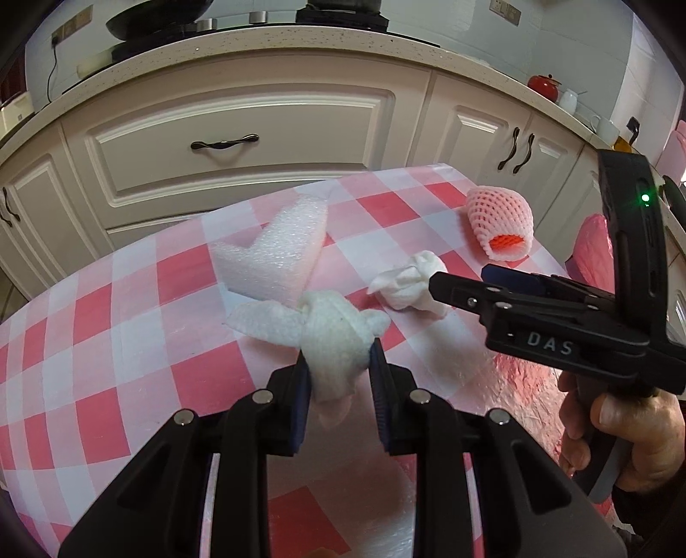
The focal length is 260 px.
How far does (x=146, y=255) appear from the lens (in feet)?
0.71

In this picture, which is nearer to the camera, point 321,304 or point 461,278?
point 321,304

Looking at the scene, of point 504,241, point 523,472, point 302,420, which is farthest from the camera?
point 504,241

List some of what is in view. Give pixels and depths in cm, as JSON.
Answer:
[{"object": "cloth", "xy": [129, 301], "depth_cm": 18.5}, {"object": "twisted wad", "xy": [332, 339], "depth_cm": 11.0}]

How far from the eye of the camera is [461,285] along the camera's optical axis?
0.14 metres

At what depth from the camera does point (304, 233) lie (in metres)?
0.18

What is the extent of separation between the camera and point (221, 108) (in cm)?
34.7

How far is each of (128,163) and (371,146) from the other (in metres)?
0.50

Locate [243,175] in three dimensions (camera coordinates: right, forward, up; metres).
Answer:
(-0.195, 0.472, 0.213)

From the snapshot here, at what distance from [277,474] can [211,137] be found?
49.9 cm

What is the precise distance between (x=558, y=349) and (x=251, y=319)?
150 mm

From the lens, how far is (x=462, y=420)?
0.07 metres

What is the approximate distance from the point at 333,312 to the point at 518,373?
0.612 ft

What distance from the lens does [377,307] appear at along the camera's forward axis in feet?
0.70

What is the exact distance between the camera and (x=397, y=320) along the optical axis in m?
0.21

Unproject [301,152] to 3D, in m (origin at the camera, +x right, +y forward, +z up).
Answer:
(-0.076, 0.458, 0.248)

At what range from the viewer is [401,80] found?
35.9cm

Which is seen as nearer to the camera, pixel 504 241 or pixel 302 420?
pixel 302 420
